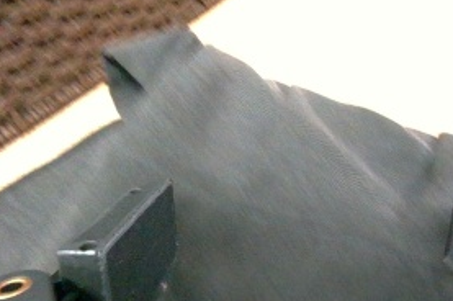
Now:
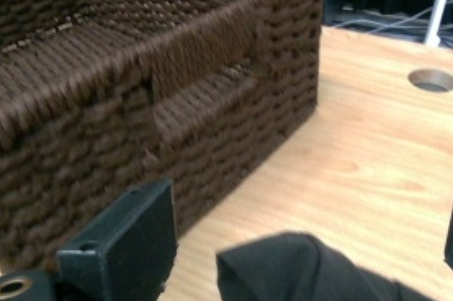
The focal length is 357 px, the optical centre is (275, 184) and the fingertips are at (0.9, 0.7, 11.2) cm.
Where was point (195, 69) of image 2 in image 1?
out of view
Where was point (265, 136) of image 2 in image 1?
out of view
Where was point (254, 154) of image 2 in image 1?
[167, 17]
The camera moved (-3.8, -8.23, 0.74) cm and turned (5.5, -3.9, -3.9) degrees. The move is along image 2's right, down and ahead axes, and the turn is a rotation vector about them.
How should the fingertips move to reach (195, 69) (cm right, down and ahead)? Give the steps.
Match in image 1: out of view, so can't triangulate
Depth ≈ 18.0 cm
Right of the camera = (x - centre x) · depth / focal length = (195 - 275) · 18.0 / 357 = -4.0 cm
Down from the camera = (y - centre y) · depth / focal length = (69 - 184) · 18.0 / 357 = -5.8 cm
Offset = (right, down, depth) - fingertips = (-4.0, -5.8, 18.0) - (0.9, 0.7, 11.2) = (-4.9, -6.5, 6.8) cm
Between the fingers? no
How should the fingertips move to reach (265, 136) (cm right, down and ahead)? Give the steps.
Match in image 1: out of view, so can't triangulate
Depth ≈ 26.6 cm
Right of the camera = (x - centre x) · depth / focal length = (265 - 275) · 26.6 / 357 = -0.7 cm
Down from the camera = (y - centre y) · depth / focal length = (136 - 184) · 26.6 / 357 = -3.6 cm
Offset = (right, down, depth) - fingertips = (-0.7, -3.6, 26.6) - (0.9, 0.7, 11.2) = (-1.6, -4.3, 15.4) cm
Between the fingers? no
